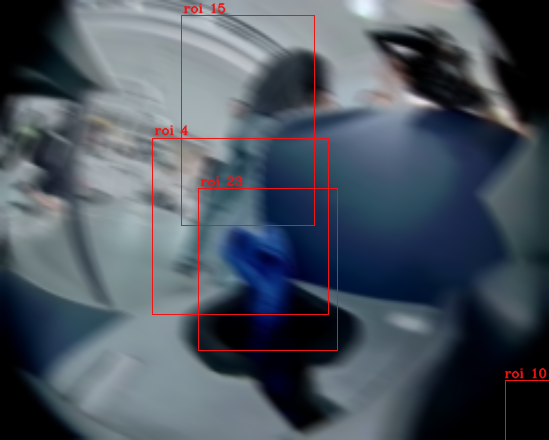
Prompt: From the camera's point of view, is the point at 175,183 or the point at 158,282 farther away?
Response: The point at 175,183.

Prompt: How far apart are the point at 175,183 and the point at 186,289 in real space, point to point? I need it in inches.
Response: 134.5in.

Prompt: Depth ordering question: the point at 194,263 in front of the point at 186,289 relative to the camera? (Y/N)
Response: N.

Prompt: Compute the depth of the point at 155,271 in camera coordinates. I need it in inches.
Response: 21.6in.

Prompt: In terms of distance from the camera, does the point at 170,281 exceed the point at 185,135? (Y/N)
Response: N.

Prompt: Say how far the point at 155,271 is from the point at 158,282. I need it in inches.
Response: 3.9in.

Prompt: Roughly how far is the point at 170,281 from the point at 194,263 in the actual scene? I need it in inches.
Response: 6.6in.

